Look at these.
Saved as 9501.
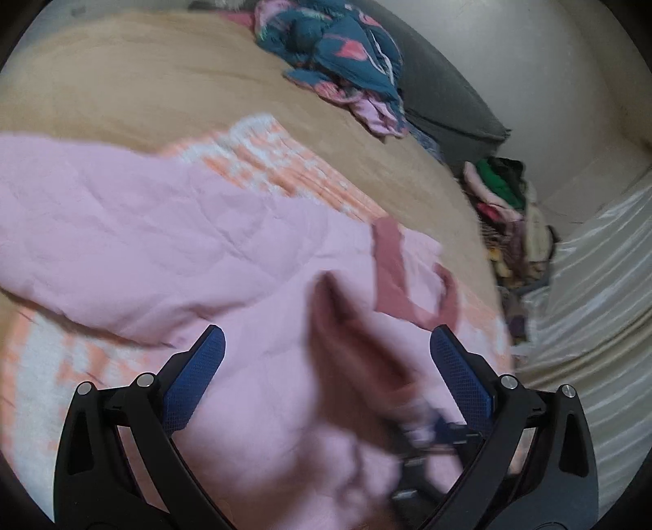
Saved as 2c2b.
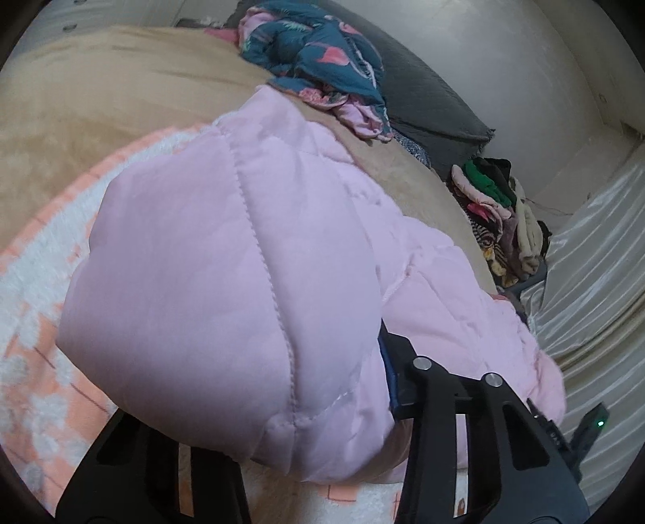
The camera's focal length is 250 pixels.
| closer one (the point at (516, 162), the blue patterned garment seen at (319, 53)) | blue patterned garment seen at (319, 53) |
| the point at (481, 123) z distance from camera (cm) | 146.6 |
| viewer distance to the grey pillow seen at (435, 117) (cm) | 145.3 |
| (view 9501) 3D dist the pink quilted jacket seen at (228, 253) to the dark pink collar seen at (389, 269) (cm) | 21.5 |
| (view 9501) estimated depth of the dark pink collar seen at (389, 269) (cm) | 33.4 |
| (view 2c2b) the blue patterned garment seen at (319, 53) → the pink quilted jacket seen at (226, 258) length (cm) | 97.0 |
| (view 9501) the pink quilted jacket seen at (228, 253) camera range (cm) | 20.2 |
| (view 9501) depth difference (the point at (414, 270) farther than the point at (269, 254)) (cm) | 17.0 |
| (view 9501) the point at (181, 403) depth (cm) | 6.5 |
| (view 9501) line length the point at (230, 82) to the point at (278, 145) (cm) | 25.3 |
